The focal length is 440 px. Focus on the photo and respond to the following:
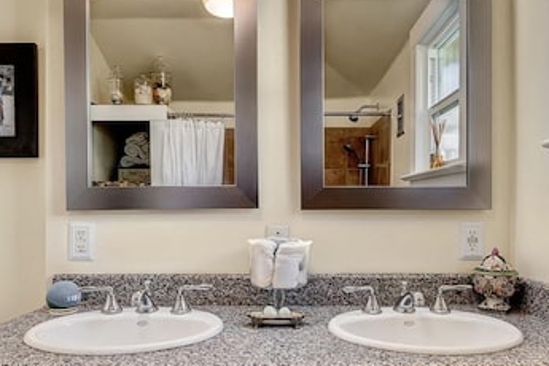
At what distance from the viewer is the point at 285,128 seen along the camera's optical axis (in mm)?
1476

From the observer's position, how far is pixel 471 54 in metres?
1.44

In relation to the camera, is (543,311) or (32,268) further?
(32,268)

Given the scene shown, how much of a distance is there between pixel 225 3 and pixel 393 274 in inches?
40.8

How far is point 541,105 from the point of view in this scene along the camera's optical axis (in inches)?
49.9

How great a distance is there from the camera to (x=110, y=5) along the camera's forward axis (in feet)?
4.90

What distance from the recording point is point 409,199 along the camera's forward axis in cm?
143

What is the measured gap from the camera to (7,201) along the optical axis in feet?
5.14

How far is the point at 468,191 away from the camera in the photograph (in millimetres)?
1429

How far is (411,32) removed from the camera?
4.79ft

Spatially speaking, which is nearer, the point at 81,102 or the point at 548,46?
the point at 548,46

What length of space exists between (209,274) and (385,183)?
2.12 feet

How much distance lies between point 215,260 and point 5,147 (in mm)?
817

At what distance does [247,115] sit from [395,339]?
826 mm

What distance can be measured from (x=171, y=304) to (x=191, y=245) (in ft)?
0.65

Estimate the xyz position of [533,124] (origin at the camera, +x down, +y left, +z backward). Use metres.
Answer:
(-0.17, -0.78, -1.31)

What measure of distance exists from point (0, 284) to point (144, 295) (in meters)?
0.61

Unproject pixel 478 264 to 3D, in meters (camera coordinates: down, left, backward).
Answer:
(0.27, -0.67, -1.42)

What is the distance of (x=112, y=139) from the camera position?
4.84 feet

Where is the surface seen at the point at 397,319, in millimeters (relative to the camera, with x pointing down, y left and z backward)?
(398, -358, -1263)

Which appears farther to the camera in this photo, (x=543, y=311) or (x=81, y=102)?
(x=81, y=102)
